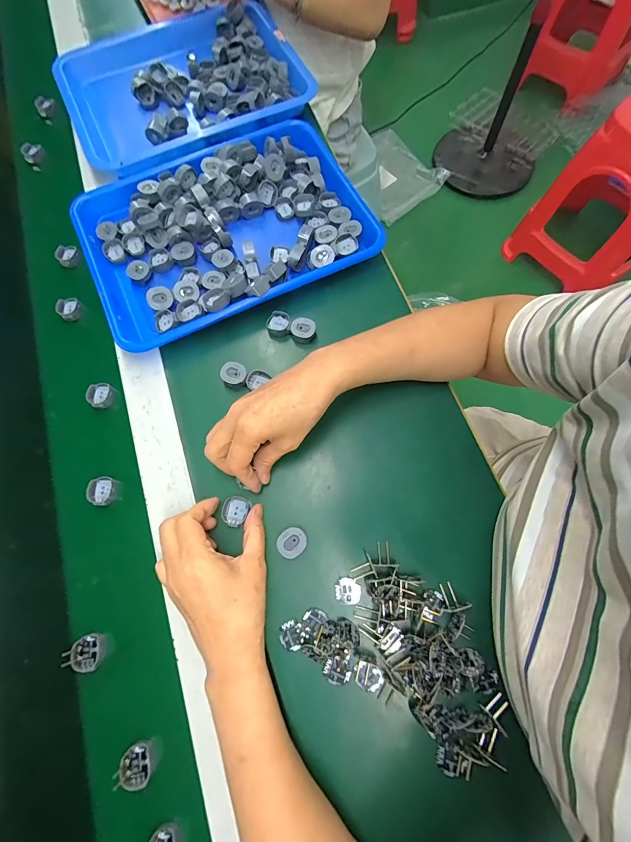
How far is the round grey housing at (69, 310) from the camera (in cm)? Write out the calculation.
Opposite edges: (54, 310), (83, 310)
Physical span ≈ 3.5 cm
Span in pixels = 83 - 54 = 29 px
Focal length ≈ 360 px
Depth = focal length * physical span / span in pixels = 360 * 3.5 / 29 = 43.4 cm
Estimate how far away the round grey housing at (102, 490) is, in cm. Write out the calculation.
Opposite edges: (85, 492), (119, 492)
Physical span ≈ 3.6 cm
Span in pixels = 119 - 85 = 34 px
Depth = focal length * physical span / span in pixels = 360 * 3.6 / 34 = 38.1 cm
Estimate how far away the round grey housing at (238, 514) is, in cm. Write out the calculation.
Opposite edges: (236, 495), (236, 528)
Physical span ≈ 3.2 cm
Span in pixels = 528 - 495 = 33 px
Depth = focal length * physical span / span in pixels = 360 * 3.2 / 33 = 34.9 cm
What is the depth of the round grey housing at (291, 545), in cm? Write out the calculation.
Opposite edges: (291, 527), (291, 560)
Physical span ≈ 3.2 cm
Span in pixels = 560 - 527 = 33 px
Depth = focal length * physical span / span in pixels = 360 * 3.2 / 33 = 34.9 cm
